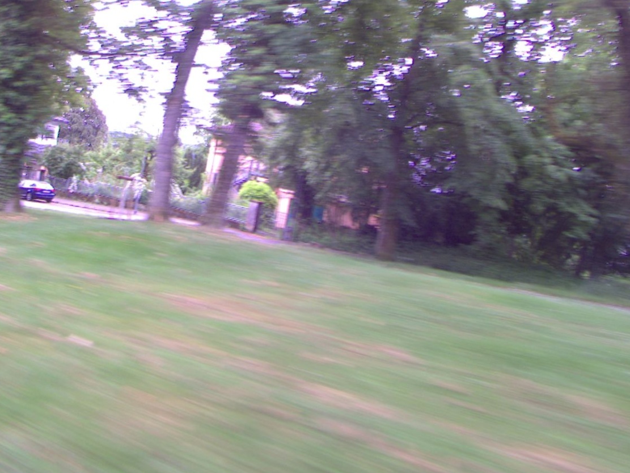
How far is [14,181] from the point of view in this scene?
12.2 metres

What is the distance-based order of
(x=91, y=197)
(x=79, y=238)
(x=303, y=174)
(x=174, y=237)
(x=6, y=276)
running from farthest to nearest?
(x=91, y=197)
(x=303, y=174)
(x=174, y=237)
(x=79, y=238)
(x=6, y=276)

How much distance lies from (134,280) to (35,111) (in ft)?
24.1

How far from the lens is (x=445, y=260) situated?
86.5 ft

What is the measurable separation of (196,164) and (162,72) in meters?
37.8

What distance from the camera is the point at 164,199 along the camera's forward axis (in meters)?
12.5

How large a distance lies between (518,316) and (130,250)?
5.53m

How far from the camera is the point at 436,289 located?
791 centimetres

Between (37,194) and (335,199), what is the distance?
852 inches

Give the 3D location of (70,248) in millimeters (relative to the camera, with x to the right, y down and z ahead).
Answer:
(-3697, 186, 8125)

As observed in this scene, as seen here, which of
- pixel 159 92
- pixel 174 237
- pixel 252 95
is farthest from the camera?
pixel 159 92

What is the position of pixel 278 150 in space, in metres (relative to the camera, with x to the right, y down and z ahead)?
(-1.35, -3.05, 20.39)

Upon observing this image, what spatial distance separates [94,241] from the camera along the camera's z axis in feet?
29.9

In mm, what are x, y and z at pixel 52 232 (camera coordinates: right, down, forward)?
(-4736, -63, 9663)

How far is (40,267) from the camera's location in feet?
22.8

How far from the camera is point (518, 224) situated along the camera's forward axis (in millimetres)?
36172

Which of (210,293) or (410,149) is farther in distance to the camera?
(410,149)

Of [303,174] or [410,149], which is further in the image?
[303,174]

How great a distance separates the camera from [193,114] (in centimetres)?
1246

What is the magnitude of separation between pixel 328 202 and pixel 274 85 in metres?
18.8

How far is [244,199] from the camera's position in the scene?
37978 millimetres

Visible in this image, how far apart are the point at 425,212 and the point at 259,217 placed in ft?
35.5

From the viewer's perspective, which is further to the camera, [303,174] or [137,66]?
[303,174]
